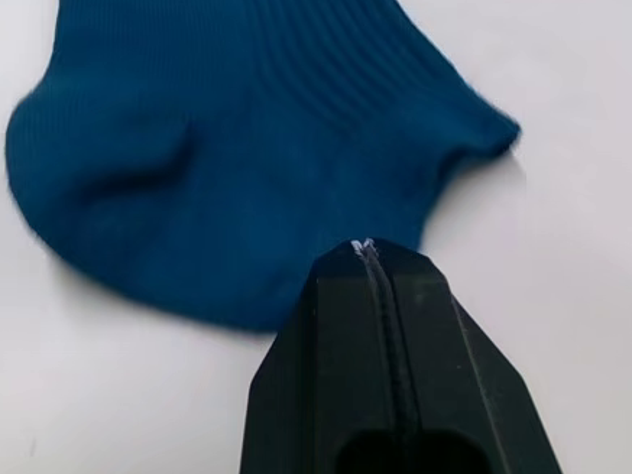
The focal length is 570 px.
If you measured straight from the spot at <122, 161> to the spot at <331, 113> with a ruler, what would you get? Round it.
4 cm

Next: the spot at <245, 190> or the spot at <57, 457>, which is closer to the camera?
the spot at <57, 457>

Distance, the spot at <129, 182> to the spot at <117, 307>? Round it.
2 cm

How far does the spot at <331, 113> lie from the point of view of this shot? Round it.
12 cm

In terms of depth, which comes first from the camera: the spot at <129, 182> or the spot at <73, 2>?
the spot at <129, 182>

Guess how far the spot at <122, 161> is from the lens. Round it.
10 cm

